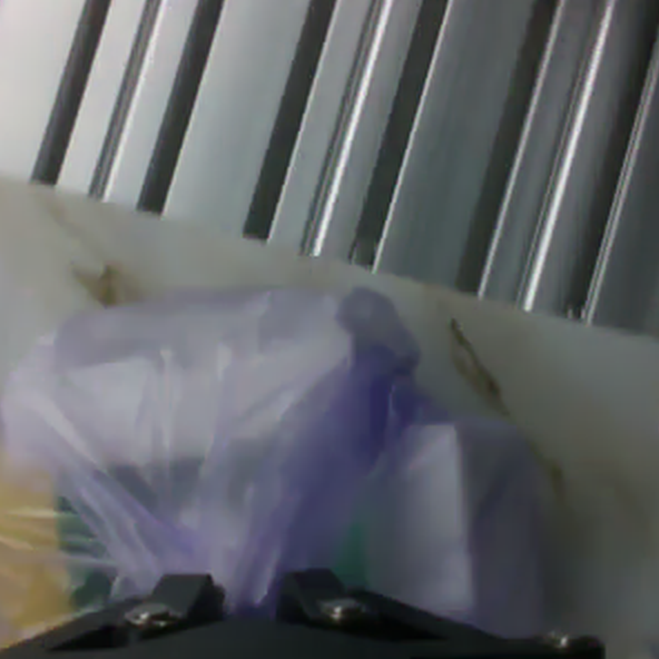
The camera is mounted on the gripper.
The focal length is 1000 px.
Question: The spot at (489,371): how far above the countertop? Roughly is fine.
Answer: approximately 0cm

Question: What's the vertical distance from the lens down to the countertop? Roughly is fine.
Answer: approximately 29cm

